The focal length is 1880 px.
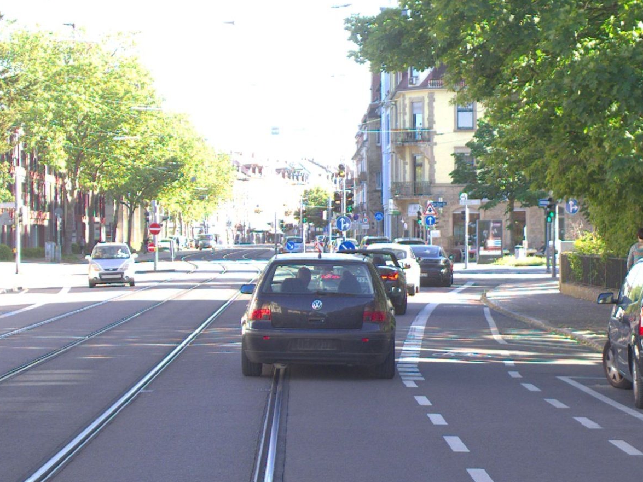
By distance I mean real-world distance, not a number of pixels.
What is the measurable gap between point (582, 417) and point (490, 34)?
11.6 m

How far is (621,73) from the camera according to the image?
83.0ft

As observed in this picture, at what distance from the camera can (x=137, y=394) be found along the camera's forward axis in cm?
1880

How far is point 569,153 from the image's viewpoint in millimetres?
38392

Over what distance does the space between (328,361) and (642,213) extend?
20594 millimetres

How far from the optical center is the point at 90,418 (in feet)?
53.0

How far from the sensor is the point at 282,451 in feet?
45.6

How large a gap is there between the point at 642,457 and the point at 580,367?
9620 millimetres

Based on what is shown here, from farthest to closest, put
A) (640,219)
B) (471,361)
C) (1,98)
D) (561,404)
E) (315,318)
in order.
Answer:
(1,98) > (640,219) > (471,361) > (315,318) > (561,404)

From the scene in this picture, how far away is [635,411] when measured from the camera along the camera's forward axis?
1742 centimetres

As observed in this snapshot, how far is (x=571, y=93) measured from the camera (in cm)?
2699

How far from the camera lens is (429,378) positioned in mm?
21020

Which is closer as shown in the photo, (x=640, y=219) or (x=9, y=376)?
(x=9, y=376)

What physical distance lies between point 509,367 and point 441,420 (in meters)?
7.02

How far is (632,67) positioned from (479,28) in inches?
121

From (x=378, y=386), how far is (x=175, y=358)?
198 inches

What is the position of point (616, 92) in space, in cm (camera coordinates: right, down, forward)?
(401, -201, 2555)

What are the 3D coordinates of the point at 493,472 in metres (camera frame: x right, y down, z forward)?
(1.15, 1.54, 12.52)

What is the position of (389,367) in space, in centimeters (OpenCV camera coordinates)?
(73, 134, 2000)

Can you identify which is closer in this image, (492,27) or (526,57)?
(492,27)

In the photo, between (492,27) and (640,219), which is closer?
(492,27)

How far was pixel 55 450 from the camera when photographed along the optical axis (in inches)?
537

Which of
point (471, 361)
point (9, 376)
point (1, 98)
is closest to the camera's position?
point (9, 376)
